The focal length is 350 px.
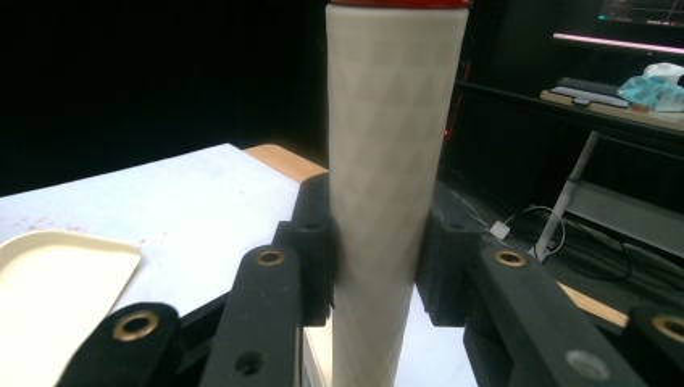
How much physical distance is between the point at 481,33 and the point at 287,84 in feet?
3.444

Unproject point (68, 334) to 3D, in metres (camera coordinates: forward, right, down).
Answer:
(0.277, -0.217, 0.113)

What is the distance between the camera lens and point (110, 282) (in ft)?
1.071

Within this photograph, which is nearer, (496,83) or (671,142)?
(671,142)

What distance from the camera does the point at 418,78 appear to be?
63 mm

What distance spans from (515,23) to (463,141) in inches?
23.99

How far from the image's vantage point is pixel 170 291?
0.325m

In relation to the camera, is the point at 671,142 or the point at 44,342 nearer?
the point at 44,342

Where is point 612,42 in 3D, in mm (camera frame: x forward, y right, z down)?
(1222, 951, -529)

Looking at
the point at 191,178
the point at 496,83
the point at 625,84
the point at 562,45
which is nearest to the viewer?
the point at 191,178

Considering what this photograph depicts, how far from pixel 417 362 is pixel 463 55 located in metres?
1.928

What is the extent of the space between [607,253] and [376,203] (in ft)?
6.760

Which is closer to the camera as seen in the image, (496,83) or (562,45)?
(562,45)

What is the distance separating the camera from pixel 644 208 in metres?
1.319

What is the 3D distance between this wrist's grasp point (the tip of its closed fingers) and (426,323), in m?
0.249

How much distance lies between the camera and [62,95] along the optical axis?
2.838ft

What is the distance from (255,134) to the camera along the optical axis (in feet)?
4.807

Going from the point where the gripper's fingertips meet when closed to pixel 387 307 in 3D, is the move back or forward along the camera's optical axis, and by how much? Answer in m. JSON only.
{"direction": "back", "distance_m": 0.022}

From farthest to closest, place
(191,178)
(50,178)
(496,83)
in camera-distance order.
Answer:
1. (496,83)
2. (50,178)
3. (191,178)

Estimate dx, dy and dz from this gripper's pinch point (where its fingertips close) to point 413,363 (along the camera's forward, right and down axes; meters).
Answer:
(0.173, 0.050, 0.133)

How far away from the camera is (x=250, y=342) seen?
51 millimetres

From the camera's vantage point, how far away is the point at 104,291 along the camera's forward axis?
31.7cm

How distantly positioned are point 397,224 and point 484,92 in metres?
1.056

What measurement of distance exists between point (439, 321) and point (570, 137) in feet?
5.430

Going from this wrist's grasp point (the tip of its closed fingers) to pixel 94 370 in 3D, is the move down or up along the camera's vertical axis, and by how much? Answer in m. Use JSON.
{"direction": "down", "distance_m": 0.018}

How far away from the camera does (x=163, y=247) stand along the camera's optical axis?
378mm

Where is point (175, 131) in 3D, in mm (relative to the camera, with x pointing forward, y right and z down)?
(1144, -544, -202)
